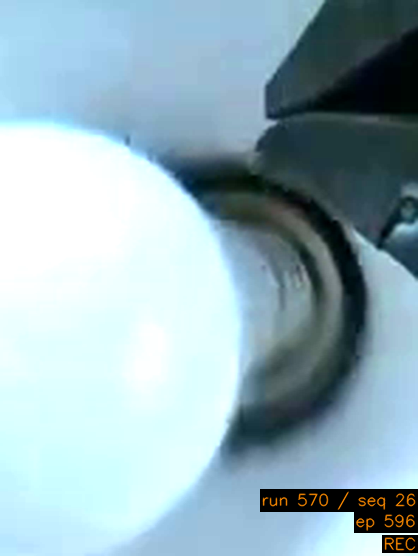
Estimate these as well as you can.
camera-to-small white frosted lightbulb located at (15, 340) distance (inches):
3.7
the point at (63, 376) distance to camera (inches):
3.8
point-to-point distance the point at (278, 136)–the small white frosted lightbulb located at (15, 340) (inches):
1.4
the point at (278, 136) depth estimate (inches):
3.9
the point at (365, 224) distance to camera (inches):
3.1
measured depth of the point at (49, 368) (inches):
3.7
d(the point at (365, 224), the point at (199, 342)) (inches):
1.2
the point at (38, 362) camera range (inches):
3.7
